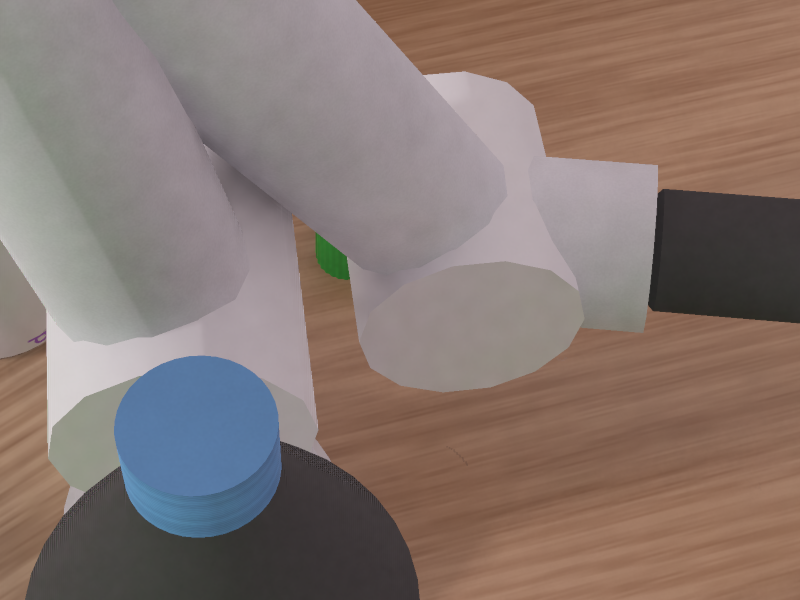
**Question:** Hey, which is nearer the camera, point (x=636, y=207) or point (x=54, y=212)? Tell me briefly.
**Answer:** point (x=54, y=212)

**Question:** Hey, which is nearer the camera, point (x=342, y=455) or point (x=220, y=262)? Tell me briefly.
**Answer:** point (x=220, y=262)

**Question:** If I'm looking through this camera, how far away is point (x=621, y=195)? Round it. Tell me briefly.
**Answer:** Approximately 56cm.

